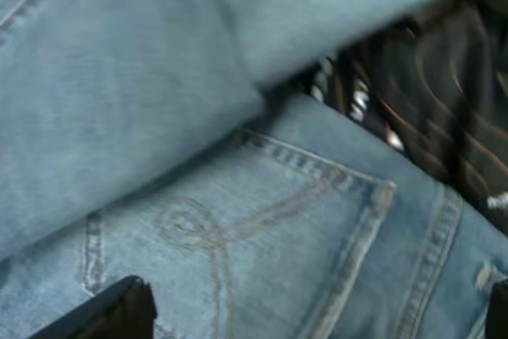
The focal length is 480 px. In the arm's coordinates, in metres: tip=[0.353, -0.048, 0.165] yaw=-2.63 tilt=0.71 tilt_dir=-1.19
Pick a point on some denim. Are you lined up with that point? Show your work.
Denim: pixel (92, 152)
Where the gripper would land if lowered vertically: (285, 278)
Gap right in the image ≈ -0.092 m
Gap up in the image ≈ 0.056 m
Image right, in the arm's axes = (cos(yaw), sin(yaw)) = (cos(-2.63), sin(-2.63)) = (-0.872, -0.490)
Image up, in the arm's axes = (-sin(yaw), cos(yaw)) = (0.490, -0.872)
Move = gap right × image right + gap up × image up = -0.092 × (-0.872, -0.490) + 0.056 × (0.490, -0.872) = (0.108, -0.004) m
Target = tip + move = (0.353, -0.048) + (0.108, -0.004) = (0.461, -0.052) m
Distance to move = √(0.108² + (-0.004)²) = 0.108 m
Lined up (within 0.02 m)? 0.108 ≥ 0.02, so no
